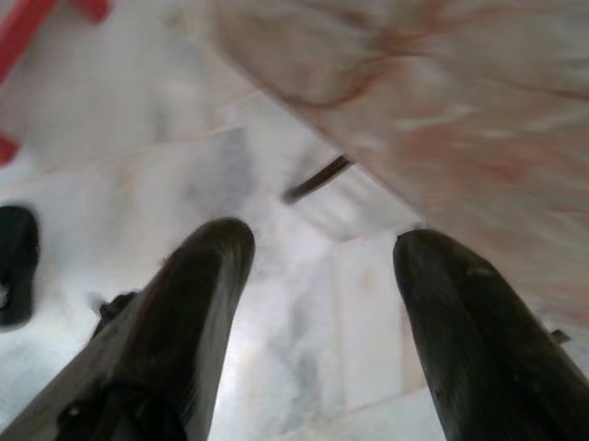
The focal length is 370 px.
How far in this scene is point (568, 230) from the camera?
0.777ft

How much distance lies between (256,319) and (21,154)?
459 mm

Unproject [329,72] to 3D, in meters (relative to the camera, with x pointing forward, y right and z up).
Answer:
(0.249, 0.025, 0.098)

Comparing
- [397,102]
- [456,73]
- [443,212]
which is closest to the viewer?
[456,73]

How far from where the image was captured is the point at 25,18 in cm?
48.5

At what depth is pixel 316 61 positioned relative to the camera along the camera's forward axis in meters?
0.247

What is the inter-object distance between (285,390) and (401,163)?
1.640 feet

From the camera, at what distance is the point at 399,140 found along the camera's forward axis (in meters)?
0.271

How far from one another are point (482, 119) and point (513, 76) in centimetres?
3.8

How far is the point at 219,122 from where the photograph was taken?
609 mm

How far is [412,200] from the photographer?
1.190ft

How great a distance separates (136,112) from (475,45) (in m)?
0.553

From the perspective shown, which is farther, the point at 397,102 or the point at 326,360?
the point at 326,360

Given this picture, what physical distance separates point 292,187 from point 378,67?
0.424m

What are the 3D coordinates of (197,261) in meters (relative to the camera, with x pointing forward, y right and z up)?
(0.072, -0.019, -0.009)

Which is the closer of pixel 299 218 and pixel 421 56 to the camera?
pixel 421 56

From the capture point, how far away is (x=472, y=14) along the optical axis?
0.483ft

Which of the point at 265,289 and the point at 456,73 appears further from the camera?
the point at 265,289

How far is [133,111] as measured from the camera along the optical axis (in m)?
0.589

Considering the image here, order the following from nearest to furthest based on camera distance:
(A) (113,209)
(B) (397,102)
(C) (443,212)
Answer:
(B) (397,102) → (C) (443,212) → (A) (113,209)

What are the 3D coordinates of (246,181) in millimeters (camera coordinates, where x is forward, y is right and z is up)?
(619, -79, 58)

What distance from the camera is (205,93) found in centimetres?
60.4

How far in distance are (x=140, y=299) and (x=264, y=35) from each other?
24.2 centimetres
